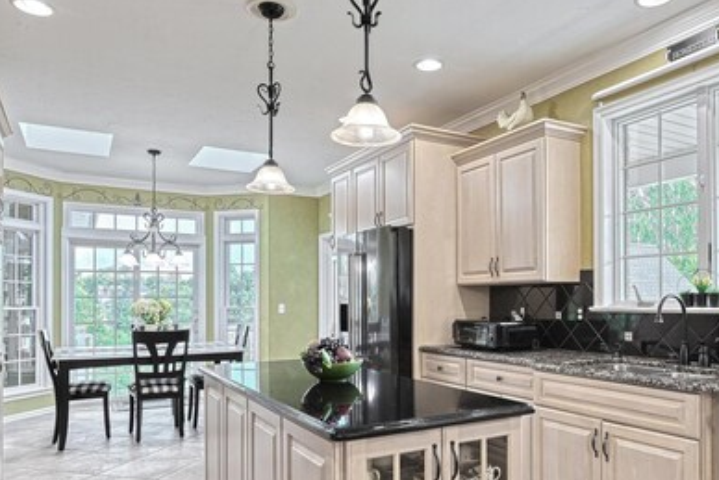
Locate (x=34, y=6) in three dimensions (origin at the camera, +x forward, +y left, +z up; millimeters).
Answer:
(3312, 1672, 1194)

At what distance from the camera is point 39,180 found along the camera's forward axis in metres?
6.91

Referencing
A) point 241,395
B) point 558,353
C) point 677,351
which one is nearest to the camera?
point 241,395

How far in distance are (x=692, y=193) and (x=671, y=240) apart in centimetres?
28

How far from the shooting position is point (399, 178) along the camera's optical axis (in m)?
4.37

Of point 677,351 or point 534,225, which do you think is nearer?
point 677,351

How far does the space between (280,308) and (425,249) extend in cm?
384

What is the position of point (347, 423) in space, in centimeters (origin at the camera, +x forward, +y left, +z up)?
(156, 3, -51)

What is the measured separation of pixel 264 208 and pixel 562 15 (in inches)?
204

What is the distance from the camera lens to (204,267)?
780 cm

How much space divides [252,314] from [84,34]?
15.3ft

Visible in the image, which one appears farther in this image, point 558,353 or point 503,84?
point 503,84

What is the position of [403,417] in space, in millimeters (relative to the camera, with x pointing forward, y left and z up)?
(1634, -129, -518)

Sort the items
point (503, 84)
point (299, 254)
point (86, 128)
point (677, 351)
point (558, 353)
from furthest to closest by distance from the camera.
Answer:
point (299, 254) > point (86, 128) > point (503, 84) > point (558, 353) > point (677, 351)

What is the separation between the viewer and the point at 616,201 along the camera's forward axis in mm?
3565

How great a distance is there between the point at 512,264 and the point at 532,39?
138 centimetres

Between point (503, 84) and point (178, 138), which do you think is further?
point (178, 138)

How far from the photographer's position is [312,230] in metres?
7.96

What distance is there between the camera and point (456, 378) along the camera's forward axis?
3.74m

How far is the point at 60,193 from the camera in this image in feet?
23.4

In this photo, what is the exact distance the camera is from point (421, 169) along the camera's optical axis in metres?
4.27

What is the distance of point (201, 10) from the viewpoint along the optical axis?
3266 millimetres

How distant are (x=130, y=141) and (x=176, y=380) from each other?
2.32 meters
